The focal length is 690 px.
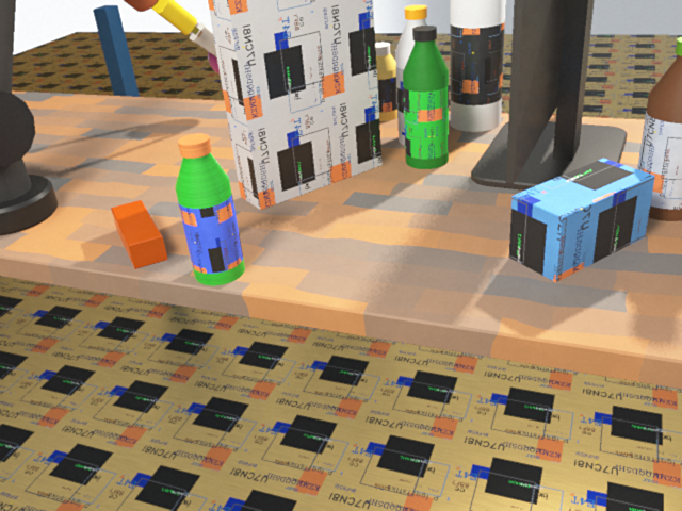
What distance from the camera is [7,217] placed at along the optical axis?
837 mm

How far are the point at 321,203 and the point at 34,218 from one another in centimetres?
35.7

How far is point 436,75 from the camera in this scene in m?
0.857

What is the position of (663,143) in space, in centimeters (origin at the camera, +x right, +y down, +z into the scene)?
(33.3, -11.6, 71.3)

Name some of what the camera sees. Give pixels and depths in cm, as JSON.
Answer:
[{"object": "block", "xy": [139, 234], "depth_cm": 75.5}, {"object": "box", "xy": [580, 217], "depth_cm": 64.5}, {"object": "bottle", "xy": [208, 214], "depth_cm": 66.9}, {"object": "monitor", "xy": [542, 91], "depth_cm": 75.7}]

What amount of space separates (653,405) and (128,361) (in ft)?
4.844

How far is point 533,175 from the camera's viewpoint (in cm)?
85.4

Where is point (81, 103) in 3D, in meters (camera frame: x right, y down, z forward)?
(-0.491, -0.287, 1.306)

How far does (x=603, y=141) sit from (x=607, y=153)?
1.74 inches

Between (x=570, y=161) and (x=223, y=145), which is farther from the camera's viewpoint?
(x=223, y=145)

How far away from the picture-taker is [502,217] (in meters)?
0.787

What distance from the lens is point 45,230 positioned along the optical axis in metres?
0.852

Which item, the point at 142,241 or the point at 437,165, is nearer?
the point at 142,241

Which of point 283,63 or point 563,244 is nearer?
point 563,244

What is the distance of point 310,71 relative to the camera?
0.819 metres

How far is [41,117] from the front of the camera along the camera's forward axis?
125.1cm

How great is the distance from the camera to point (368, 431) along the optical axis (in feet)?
5.765

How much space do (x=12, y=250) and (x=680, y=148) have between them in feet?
2.459
